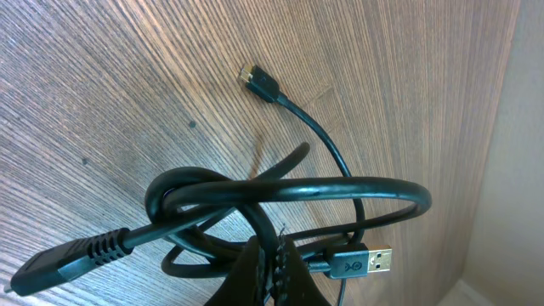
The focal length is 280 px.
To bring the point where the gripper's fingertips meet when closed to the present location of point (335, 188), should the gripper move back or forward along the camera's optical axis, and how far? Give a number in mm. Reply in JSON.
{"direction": "back", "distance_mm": 19}

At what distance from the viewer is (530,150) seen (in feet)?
1.402

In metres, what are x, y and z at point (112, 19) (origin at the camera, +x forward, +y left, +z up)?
(0.124, 0.073, 0.061)

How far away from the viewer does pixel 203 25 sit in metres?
0.146

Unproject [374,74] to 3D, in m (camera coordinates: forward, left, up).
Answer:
(0.236, -0.087, 0.068)

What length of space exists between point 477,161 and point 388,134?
302 millimetres

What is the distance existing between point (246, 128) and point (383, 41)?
13.7cm

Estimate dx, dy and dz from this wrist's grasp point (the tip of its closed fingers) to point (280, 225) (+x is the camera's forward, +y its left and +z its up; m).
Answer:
(0.158, -0.009, -0.032)

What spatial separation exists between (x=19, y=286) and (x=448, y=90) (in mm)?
384

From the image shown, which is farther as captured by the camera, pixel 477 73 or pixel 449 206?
pixel 449 206

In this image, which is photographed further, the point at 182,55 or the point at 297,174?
the point at 297,174

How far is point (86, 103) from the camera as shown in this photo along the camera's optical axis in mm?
132

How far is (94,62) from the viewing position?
127 millimetres

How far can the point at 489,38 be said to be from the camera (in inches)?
12.44

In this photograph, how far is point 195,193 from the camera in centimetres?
8.0

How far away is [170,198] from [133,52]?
8.7cm

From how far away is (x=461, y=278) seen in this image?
0.860 metres

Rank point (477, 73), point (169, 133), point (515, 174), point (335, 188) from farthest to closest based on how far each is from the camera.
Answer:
point (515, 174), point (477, 73), point (169, 133), point (335, 188)

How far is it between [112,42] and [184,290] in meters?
0.187

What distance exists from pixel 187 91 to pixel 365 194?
0.386 ft

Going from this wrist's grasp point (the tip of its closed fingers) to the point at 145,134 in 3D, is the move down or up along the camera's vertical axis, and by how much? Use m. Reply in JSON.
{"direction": "up", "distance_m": 0.044}

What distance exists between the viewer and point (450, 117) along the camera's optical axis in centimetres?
34.8

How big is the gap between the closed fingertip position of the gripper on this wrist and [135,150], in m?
0.103

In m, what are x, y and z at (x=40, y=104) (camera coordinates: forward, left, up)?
(0.123, 0.105, 0.022)

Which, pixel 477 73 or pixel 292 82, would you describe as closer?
pixel 292 82

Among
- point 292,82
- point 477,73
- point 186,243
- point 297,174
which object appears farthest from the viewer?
point 477,73

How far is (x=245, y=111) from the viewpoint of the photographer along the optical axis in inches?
7.20
